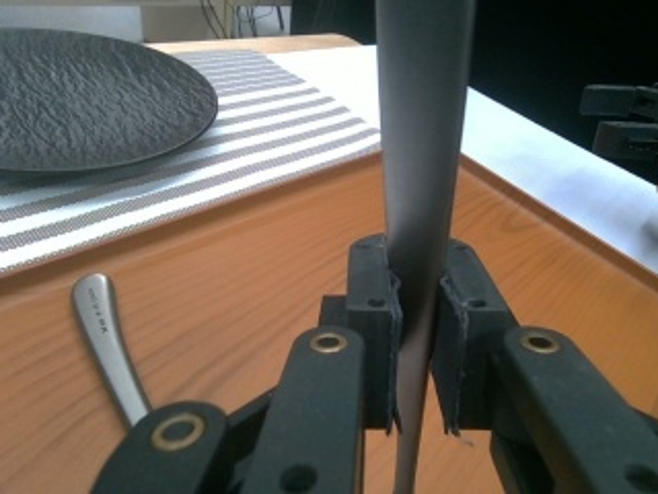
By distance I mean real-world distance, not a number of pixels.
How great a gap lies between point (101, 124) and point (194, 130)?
0.215ft

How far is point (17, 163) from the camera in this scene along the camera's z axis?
26.2 cm

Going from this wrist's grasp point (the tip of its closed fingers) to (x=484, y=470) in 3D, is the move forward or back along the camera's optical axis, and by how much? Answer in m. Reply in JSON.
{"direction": "forward", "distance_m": 0.082}

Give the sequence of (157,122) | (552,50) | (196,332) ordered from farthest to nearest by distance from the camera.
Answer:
1. (552,50)
2. (157,122)
3. (196,332)

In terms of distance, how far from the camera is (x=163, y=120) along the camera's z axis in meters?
0.339

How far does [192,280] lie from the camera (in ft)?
0.801

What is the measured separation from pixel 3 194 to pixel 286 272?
0.553 feet

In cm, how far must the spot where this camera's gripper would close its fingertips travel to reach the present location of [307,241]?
17.6

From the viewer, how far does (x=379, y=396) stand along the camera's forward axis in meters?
0.079

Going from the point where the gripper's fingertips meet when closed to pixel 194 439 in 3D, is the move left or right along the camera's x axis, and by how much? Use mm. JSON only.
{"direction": "left", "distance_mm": 35}

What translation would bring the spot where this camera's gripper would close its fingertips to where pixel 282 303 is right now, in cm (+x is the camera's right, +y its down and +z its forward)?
(-4.3, 2.3, 13.2)

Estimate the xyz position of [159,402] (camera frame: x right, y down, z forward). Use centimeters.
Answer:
(-7.1, 6.5, 19.2)

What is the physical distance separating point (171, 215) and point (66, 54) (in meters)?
0.204

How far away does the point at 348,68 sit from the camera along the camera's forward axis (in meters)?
0.538

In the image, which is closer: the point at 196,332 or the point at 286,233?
the point at 196,332

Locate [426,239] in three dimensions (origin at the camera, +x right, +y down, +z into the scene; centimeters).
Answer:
(1.7, -0.1, 7.7)

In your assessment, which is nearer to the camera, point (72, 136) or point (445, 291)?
point (445, 291)

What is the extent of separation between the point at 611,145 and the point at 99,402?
339mm

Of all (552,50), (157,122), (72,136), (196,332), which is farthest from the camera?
(552,50)

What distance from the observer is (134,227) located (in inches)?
10.59

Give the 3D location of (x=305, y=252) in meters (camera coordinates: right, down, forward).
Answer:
(-0.014, 0.003, 0.279)

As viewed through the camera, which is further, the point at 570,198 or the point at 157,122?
the point at 570,198

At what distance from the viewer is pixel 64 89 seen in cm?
34.9

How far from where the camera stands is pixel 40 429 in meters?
0.176

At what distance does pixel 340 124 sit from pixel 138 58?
7.16 inches

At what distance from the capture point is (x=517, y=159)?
0.448m

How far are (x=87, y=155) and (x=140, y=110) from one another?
7.7 centimetres
